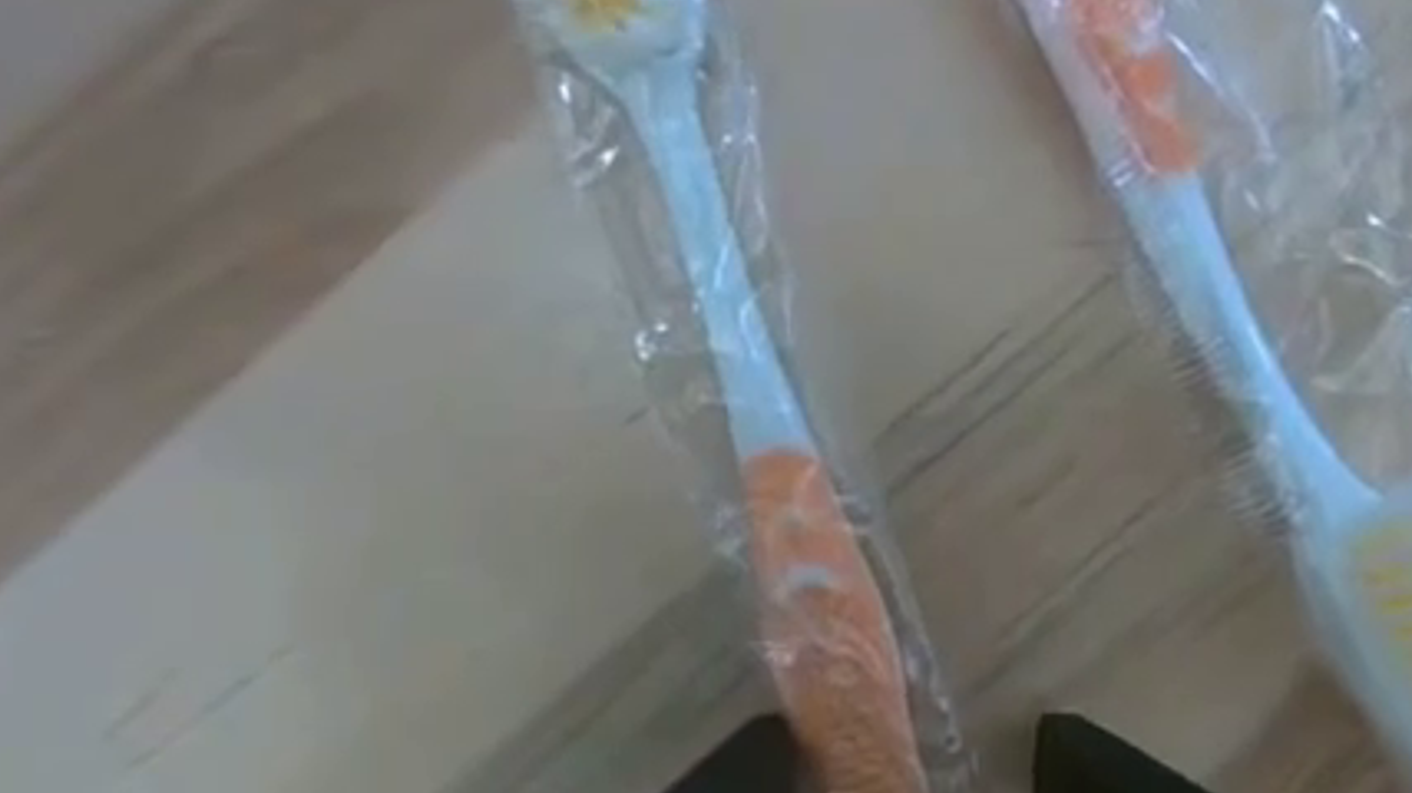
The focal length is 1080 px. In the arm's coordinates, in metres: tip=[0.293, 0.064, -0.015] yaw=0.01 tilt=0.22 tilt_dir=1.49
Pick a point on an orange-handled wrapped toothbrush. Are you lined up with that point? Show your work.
Orange-handled wrapped toothbrush: at (811, 583)
Where the gripper would land: (932, 745)
Gap right in the image ≈ -0.012 m
Gap up in the image ≈ 0.018 m
Image right, in the arm's axes = (cos(yaw), sin(yaw)) = (cos(0.01), sin(0.01)) = (1.000, 0.010)
Image up, in the arm's axes = (-sin(yaw), cos(yaw)) = (-0.010, 1.000)
Move = gap right * image right + gap up * image up = -0.012 * (1.000, 0.010) + 0.018 * (-0.010, 1.000) = (-0.012, 0.018) m
Target = tip + move = (0.293, 0.064) + (-0.012, 0.018) = (0.281, 0.082) m
Distance to move = sqrt((-0.012)^2 + 0.018^2) = 0.022 m
Lined up (within 0.02 m)? 0.022 >= 0.02, so no
